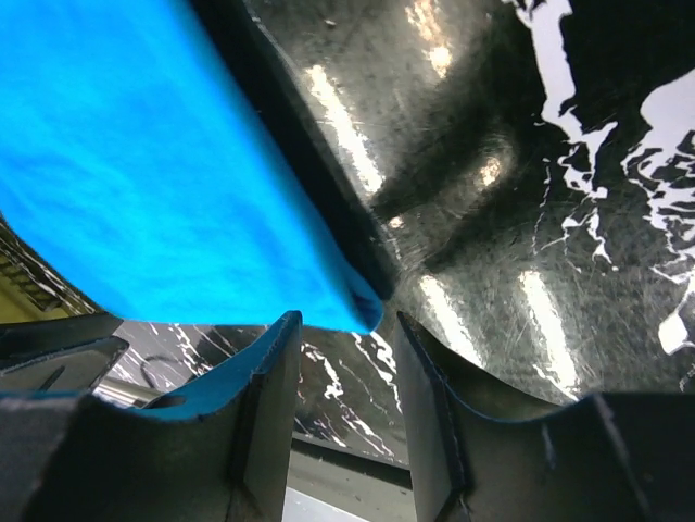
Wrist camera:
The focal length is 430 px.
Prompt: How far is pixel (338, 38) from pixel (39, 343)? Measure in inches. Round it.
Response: 12

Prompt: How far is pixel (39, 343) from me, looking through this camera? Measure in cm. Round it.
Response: 28

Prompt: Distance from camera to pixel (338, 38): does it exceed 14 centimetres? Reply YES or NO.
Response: NO

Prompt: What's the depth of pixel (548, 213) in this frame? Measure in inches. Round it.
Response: 4

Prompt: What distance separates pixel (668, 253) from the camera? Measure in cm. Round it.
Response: 10

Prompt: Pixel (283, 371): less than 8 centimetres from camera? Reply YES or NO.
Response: NO

